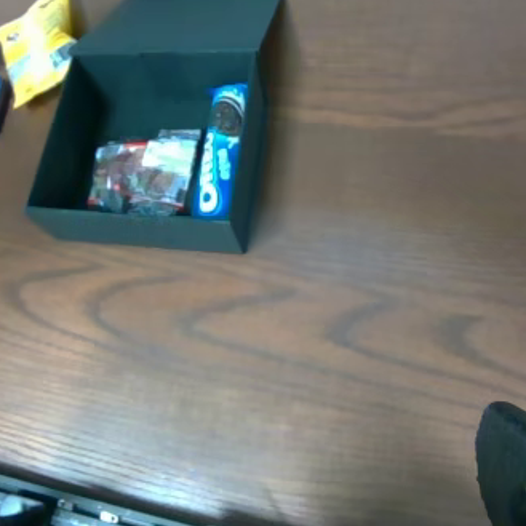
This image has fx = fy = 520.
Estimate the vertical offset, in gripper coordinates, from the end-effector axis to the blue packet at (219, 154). 1.8in down
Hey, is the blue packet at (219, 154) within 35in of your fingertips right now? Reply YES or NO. YES
